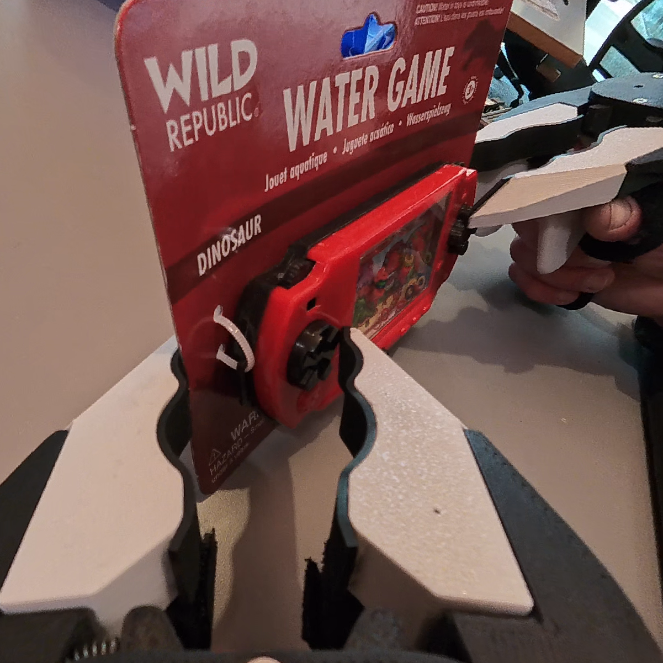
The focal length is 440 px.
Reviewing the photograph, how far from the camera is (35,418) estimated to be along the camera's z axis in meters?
0.148

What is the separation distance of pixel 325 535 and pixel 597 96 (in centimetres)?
26.2

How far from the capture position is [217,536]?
0.503ft

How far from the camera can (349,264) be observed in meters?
0.144

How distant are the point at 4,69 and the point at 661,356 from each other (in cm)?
45.9

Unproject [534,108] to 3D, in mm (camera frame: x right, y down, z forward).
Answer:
(106, -118, 279)

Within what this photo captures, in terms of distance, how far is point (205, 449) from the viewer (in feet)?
0.437

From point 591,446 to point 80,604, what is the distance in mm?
289

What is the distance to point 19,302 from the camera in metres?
0.172

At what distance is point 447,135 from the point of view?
0.208 m

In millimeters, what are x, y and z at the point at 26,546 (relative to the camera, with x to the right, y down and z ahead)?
(-47, 33, 59)

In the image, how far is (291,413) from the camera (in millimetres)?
147

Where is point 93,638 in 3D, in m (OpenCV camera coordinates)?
(-0.034, 0.044, 0.054)

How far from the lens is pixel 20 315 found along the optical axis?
0.169 m

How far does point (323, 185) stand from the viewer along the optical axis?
144mm
